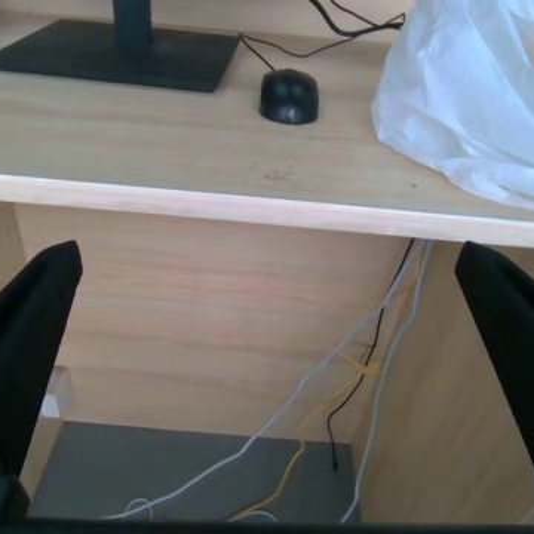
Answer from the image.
Prompt: Tell me if the mouse at <288, 86> would slide into a 3.1 cm opening without touching the sides.
[A] No [B] Yes
Response: A

